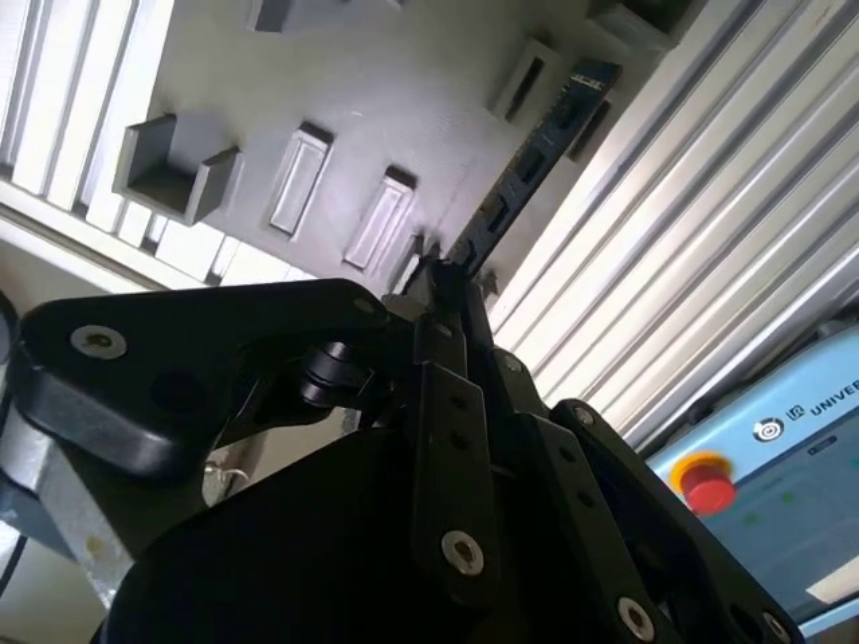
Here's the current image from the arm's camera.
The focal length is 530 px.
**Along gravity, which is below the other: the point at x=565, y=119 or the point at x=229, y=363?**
point at x=565, y=119

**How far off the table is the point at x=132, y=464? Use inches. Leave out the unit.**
9.0

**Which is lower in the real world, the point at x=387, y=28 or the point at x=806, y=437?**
point at x=387, y=28

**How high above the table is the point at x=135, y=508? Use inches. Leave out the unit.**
9.1

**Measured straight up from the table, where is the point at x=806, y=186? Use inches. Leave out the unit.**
0.0

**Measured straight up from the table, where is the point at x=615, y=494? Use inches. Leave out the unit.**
8.1

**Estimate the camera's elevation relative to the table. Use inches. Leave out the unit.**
10.9

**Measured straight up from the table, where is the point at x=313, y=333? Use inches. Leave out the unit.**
7.6

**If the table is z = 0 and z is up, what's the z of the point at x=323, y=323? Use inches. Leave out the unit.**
7.5

